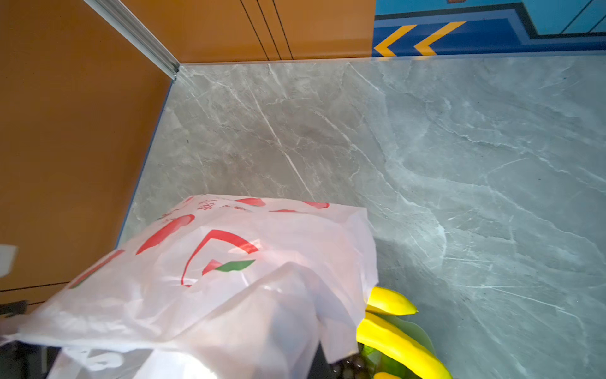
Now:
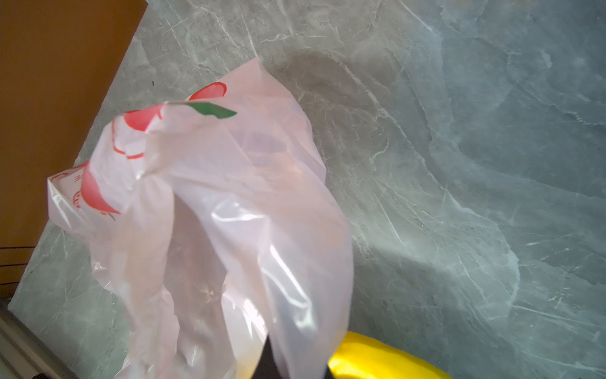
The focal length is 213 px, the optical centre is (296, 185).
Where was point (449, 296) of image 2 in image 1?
[407, 259]
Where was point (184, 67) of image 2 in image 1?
[210, 127]
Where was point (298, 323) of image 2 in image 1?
moved
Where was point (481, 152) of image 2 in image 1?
[416, 165]
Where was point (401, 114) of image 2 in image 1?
[365, 146]
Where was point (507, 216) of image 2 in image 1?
[435, 203]
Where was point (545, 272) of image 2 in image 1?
[459, 234]
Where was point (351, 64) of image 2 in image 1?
[329, 116]
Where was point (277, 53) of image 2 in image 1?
[278, 112]
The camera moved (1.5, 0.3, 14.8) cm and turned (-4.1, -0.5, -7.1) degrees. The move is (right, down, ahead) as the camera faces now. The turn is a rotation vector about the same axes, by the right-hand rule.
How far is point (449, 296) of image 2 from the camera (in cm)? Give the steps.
Match in image 1: (407, 259)
Lens distortion: small, but non-square pixels can throw off triangulation
Depth by eye: about 23.7 cm
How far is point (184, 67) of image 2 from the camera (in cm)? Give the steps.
Match in image 1: (210, 127)
Lens distortion: small, but non-square pixels can throw off triangulation
Depth by eye: about 42.0 cm
